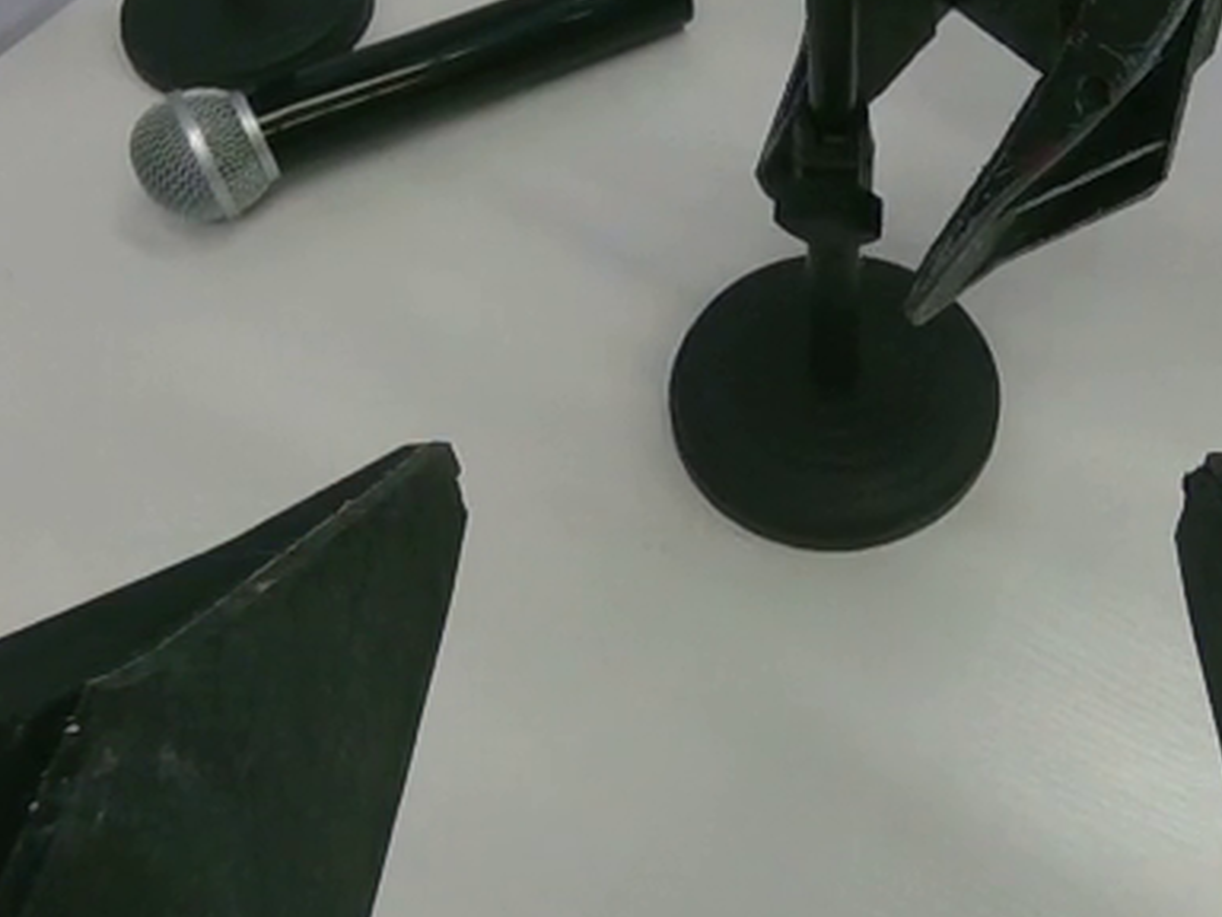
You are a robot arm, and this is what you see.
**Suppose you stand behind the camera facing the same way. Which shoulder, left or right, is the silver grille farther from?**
right

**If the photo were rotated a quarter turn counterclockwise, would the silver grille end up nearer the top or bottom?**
bottom

